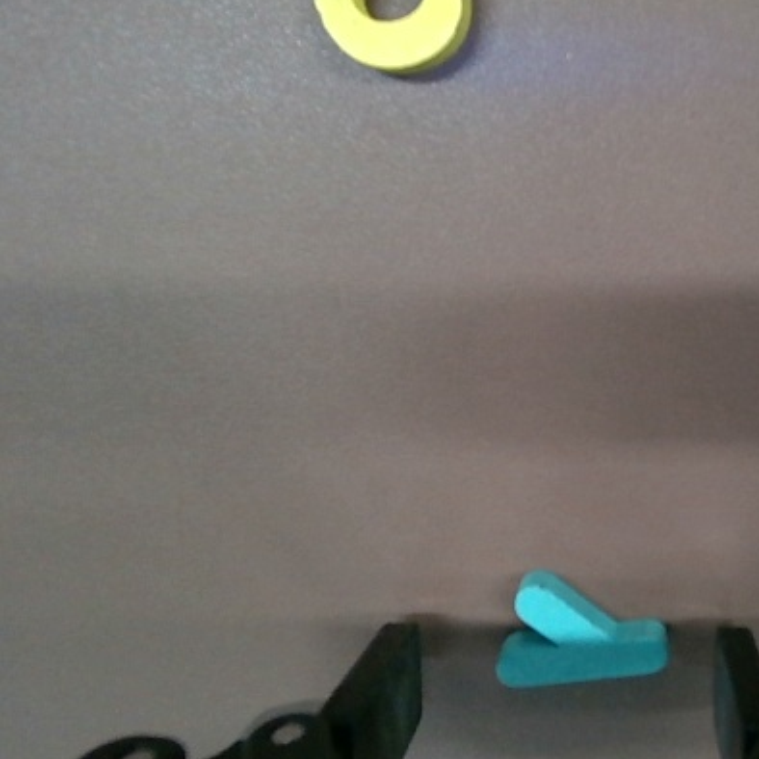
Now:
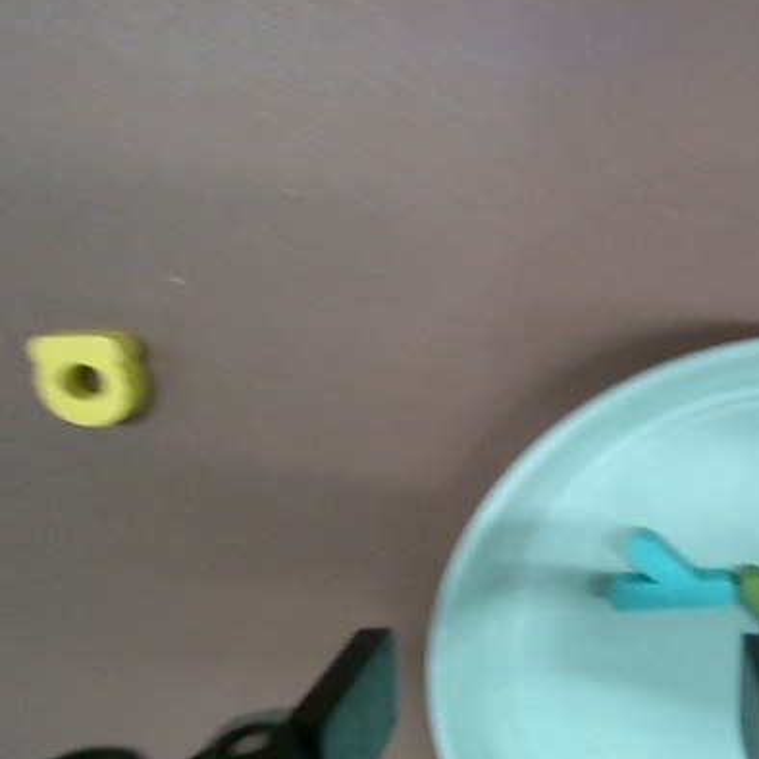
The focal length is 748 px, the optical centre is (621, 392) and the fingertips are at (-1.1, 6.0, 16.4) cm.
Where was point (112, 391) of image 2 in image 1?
[430, 3]
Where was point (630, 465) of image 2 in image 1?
out of view
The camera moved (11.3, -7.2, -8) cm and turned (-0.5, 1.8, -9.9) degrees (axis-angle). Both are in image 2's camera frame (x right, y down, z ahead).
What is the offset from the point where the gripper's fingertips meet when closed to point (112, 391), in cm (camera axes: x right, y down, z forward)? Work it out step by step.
In image 1: (430, 3)
Lens distortion: small
With the camera's turn undone = (430, 3) rotated by (0.5, -1.8, 9.9) degrees = (475, -38)
Parallax in y = -38 - 391 = -429 px
Pixels from centre = -38 - 392 = -430 px
Depth = (focal length * move down - pixels from centre * move ahead) / parallax = (748 * (-7.2) - (-430) * (-8)) / (-429) = (-5385.6 - 3440) / (-429) = -8825.6 / (-429) = 20.6 cm
Right of the camera: about -14.2 cm
Down from the camera: about 0.0 cm
Offset = (right, down, depth) - fingertips = (-14.2, 0.0, 20.6) - (-1.1, 6.0, 16.4) = (-13.1, -6.0, 4.2) cm
Between the fingers? no
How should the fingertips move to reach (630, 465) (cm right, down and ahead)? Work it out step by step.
In image 1: out of view, so can't triangulate
Depth by eye: about 19.9 cm
Right of the camera = (x - centre x) * depth / focal length = (630 - 621) * 19.9 / 748 = 0.2 cm
Down from the camera = (y - centre y) * depth / focal length = (465 - 392) * 19.9 / 748 = 1.9 cm
Offset = (right, down, depth) - fingertips = (0.2, 1.9, 19.9) - (-1.1, 6.0, 16.4) = (1.3, -4.1, 3.5) cm
Between the fingers? no
